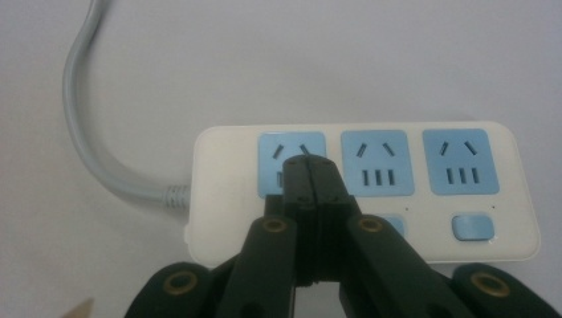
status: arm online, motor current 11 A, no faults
How long is the blue switch seen at (473, 225) from one end to the other, in millimeters? Number only.

19

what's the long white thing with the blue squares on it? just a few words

a power strip

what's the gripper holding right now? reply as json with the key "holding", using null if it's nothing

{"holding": null}

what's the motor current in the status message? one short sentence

the motor current is 11 A.

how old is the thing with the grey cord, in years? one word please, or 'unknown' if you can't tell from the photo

unknown

